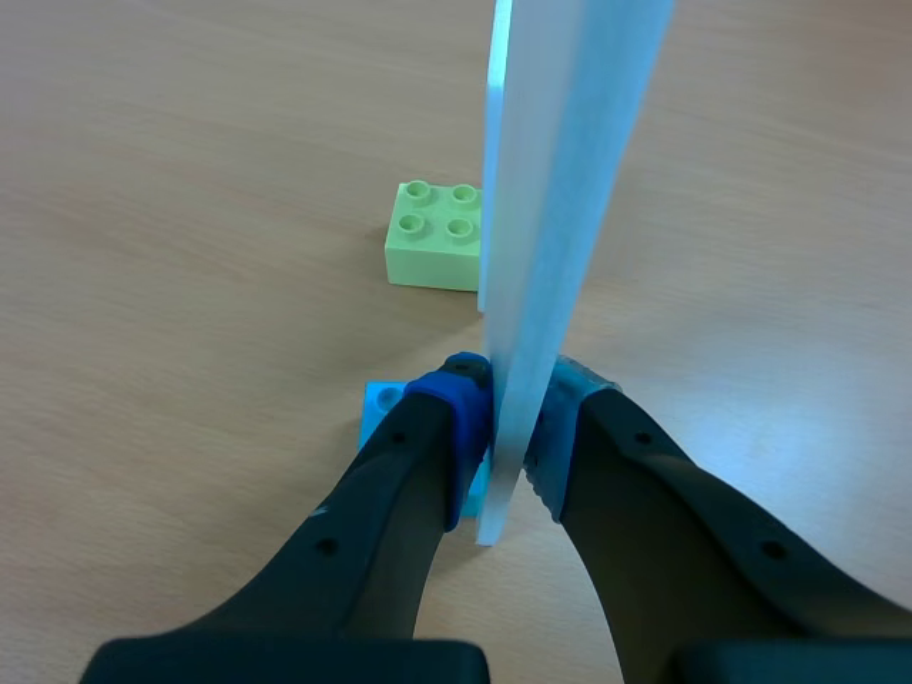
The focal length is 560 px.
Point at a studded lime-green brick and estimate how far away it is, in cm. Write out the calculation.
Pixel: (435, 224)
Edge pixels: (429, 287), (438, 186)
Span in pixels = √((438 − 429)² + (287 − 186)²) = 101 px
True span ≈ 3.8 cm
Depth = focal length × true span ÷ span in pixels = 560 × 3.8 ÷ 101 = 21.1 cm
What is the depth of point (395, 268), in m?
0.19
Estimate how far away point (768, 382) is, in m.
0.18
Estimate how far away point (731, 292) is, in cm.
20.1
